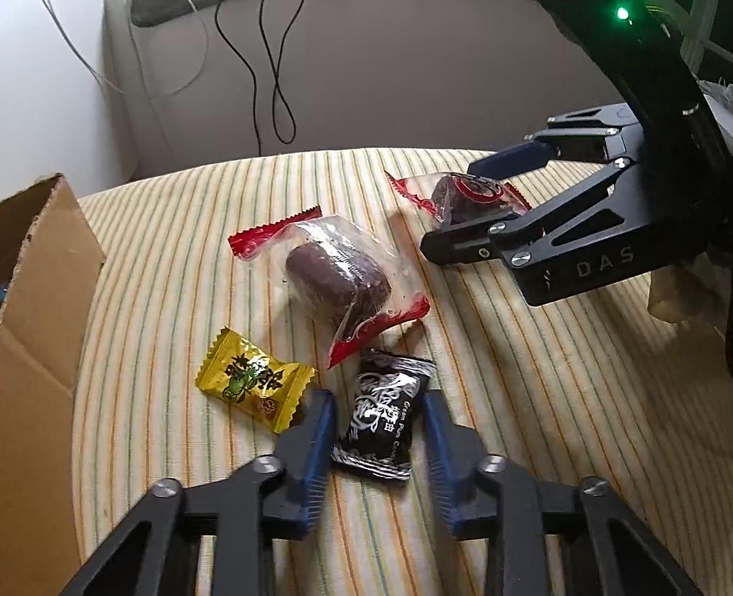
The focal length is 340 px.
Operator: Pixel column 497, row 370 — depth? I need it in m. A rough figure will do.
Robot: approximately 0.14 m
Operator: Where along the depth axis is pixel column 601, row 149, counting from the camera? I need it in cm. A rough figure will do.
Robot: approximately 13 cm
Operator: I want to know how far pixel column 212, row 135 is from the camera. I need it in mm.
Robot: approximately 485 mm
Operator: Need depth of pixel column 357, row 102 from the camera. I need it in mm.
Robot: approximately 483 mm
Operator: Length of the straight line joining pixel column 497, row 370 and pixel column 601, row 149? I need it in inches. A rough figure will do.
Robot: approximately 5 in
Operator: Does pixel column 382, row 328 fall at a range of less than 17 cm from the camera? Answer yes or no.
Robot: yes
